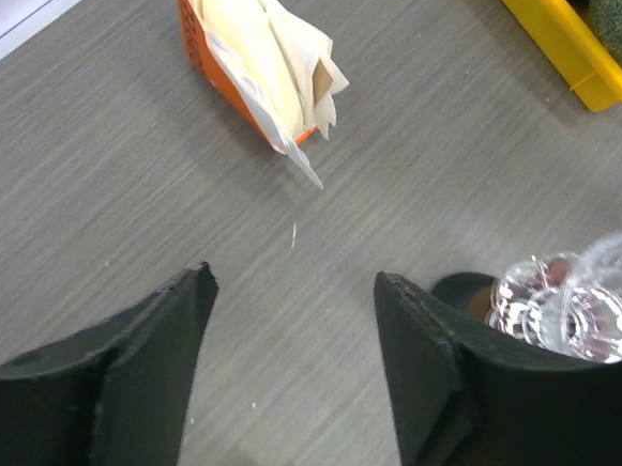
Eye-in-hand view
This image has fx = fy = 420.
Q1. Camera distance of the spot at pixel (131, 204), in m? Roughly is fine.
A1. It's about 0.39 meters away.

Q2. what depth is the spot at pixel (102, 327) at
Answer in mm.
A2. The depth is 93 millimeters.

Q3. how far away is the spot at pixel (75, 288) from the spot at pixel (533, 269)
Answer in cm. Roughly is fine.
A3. It comes to 38 centimeters.

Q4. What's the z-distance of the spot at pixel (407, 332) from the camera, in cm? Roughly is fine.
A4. The depth is 11 centimeters.

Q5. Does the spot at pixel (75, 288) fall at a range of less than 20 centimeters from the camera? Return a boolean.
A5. False

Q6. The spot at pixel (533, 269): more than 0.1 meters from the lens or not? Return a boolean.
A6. True

